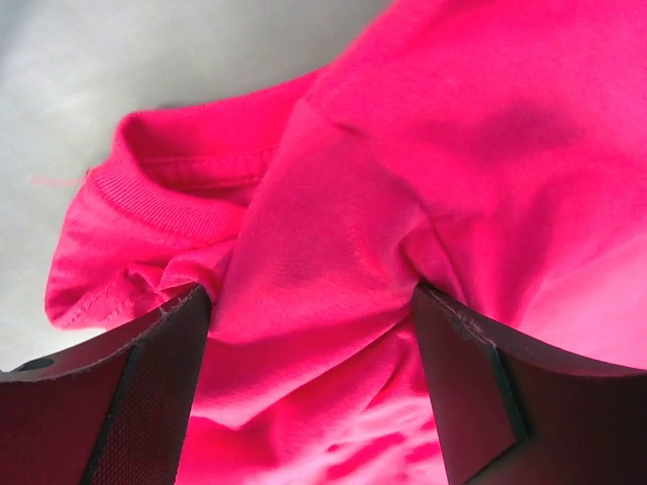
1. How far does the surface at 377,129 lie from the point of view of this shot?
11.6 centimetres
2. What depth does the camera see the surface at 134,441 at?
8.4 centimetres
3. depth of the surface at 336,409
14.8 centimetres
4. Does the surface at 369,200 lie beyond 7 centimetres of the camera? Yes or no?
yes
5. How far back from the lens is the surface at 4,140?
12.5 centimetres
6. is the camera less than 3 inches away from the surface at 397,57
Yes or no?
no
